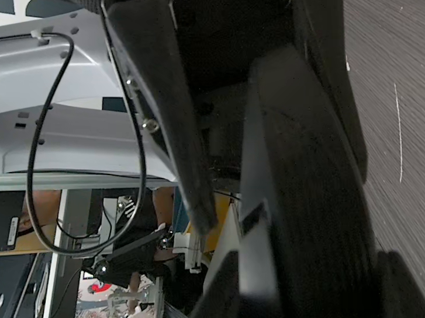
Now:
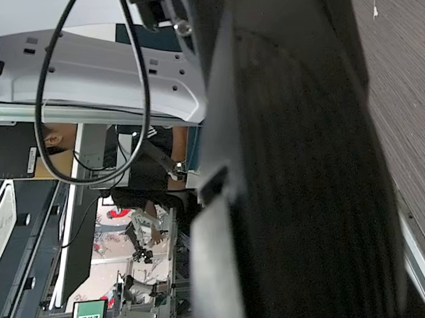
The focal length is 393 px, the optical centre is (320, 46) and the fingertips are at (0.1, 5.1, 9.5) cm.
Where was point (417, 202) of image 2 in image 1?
[392, 246]
